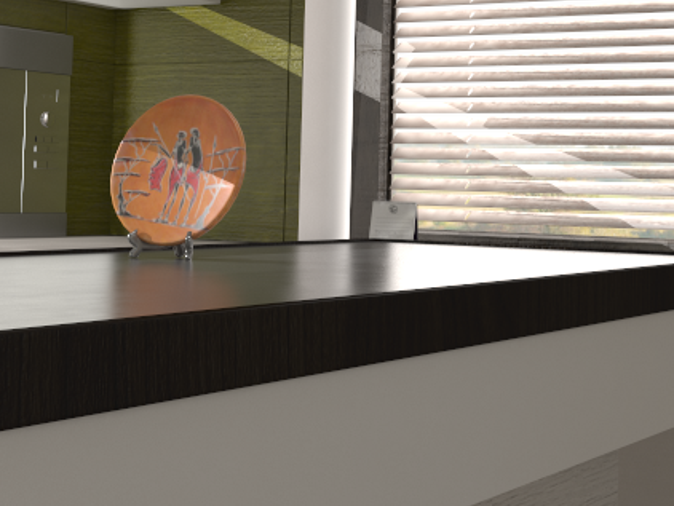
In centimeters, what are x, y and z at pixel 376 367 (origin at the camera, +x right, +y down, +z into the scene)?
(3, 9, 113)

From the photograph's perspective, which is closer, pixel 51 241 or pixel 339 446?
pixel 339 446

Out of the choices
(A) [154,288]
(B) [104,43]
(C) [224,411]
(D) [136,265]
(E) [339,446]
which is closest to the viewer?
(C) [224,411]

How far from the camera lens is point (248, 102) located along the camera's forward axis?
3.26 meters

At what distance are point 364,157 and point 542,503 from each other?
152 centimetres

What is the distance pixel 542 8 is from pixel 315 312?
2.14 metres

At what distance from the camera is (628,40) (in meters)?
2.94

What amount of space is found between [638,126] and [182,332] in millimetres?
2143

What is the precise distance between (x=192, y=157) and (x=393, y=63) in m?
1.65

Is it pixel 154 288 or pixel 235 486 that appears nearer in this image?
pixel 235 486

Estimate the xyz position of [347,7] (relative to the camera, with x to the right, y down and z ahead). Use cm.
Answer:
(2, -58, 331)

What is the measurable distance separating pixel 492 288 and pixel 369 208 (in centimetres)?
200

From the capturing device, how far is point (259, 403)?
1.01 m

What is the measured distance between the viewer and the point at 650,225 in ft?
9.56

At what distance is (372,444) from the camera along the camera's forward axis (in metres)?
1.13

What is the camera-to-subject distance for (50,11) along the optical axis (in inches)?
130

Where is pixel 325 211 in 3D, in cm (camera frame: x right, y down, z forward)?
(-3, -10, 327)

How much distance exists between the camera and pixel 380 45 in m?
3.24

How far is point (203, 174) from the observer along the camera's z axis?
167 cm

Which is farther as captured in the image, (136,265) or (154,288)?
(136,265)

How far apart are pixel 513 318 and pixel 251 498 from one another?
15.6 inches

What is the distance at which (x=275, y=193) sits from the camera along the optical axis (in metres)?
3.22

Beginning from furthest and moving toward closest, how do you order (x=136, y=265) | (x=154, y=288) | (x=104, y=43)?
(x=104, y=43), (x=136, y=265), (x=154, y=288)
